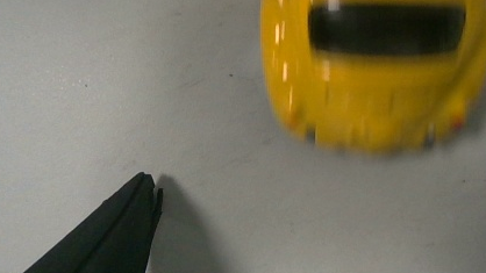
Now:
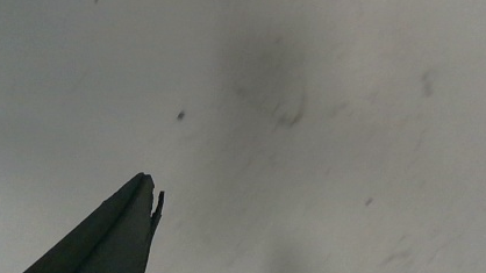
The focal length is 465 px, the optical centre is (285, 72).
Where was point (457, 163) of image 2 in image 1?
out of view
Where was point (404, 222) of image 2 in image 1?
out of view
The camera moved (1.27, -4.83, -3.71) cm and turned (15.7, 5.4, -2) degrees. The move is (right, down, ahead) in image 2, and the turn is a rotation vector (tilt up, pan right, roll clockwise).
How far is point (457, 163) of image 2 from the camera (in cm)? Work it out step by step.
Same point in image 1: out of view, so can't triangulate
Depth ≈ 17.2 cm
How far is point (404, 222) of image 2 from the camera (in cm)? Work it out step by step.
Same point in image 1: out of view, so can't triangulate
Depth ≈ 16.2 cm
